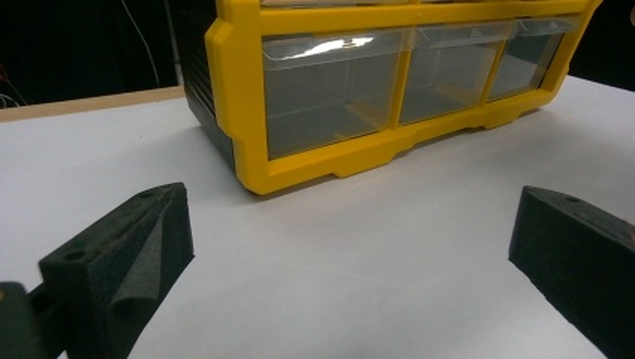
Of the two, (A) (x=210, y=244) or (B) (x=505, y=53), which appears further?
(B) (x=505, y=53)

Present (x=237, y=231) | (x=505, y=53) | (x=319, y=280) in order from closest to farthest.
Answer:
(x=319, y=280), (x=237, y=231), (x=505, y=53)

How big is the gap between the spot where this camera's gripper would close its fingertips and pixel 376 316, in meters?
0.081

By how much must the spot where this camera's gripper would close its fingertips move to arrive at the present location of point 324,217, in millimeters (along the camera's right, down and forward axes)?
(-5, 18, 109)

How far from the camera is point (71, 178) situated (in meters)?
0.249

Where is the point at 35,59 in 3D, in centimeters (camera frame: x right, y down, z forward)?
(-105.3, -45.1, 120.3)

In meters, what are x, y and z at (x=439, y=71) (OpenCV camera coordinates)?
(0.104, -0.093, 0.278)

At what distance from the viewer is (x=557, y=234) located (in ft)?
0.247

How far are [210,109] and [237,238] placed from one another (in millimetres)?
98

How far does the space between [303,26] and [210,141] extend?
163 millimetres

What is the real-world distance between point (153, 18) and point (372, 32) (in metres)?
1.453

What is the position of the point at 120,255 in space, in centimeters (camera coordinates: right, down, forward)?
(-3.9, 1.5, 6.4)

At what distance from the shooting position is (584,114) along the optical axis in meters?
0.403

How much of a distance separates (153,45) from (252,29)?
1.468 meters

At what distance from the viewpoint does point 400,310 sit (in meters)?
0.165

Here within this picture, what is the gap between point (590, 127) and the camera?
370 millimetres

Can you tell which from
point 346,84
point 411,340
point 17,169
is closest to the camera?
point 411,340

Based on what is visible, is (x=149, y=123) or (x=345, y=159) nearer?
(x=345, y=159)

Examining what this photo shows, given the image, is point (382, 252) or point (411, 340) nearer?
point (411, 340)

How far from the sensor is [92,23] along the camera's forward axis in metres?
1.230

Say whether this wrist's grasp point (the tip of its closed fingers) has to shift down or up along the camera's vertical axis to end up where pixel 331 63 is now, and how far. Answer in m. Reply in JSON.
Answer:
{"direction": "up", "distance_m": 0.085}

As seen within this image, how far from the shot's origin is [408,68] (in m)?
0.248

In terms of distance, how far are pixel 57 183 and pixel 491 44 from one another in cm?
38.0

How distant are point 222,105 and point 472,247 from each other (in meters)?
0.175

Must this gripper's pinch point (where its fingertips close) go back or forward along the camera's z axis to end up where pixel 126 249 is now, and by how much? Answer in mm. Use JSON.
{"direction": "back", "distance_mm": 47}

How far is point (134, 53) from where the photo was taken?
1.347 metres

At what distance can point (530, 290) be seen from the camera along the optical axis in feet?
0.586
